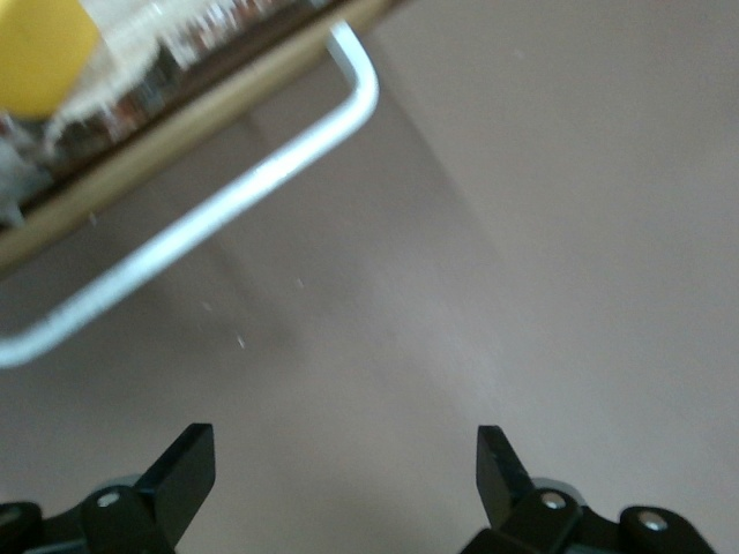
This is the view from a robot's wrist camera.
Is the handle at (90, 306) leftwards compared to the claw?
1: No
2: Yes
2
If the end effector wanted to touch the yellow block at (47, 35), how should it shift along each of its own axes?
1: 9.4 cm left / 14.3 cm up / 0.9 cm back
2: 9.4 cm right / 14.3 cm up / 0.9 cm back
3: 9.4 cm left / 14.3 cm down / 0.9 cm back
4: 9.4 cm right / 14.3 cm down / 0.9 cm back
1
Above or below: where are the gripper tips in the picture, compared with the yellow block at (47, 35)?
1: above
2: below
2
